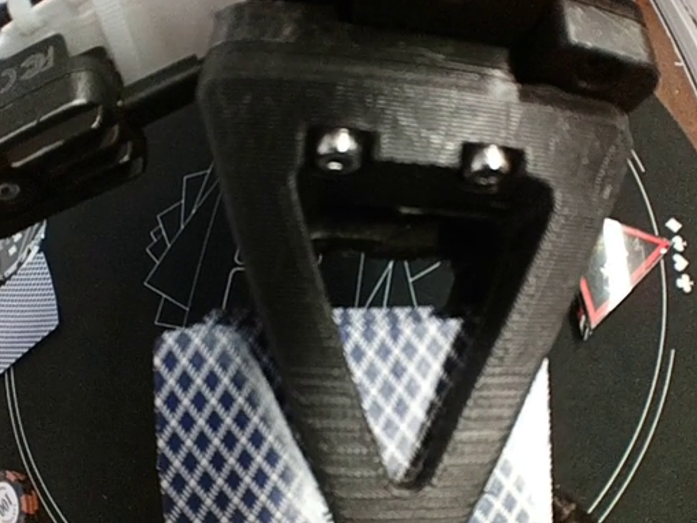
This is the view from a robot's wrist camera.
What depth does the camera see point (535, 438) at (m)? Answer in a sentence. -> Relative to the camera, point (535, 438) sits at a depth of 0.070m.
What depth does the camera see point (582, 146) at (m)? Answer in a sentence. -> From the lens, point (582, 146) is about 0.061m away.
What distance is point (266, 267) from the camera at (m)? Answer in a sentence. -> The depth at point (266, 267) is 0.063m.
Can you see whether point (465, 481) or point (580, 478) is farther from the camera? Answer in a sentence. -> Of point (465, 481) and point (580, 478), the more remote from the camera is point (580, 478).
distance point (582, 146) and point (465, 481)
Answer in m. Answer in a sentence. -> A string stretched from point (582, 146) to point (465, 481) would measure 0.053m.
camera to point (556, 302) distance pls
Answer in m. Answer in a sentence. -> The depth of point (556, 302) is 0.064m.
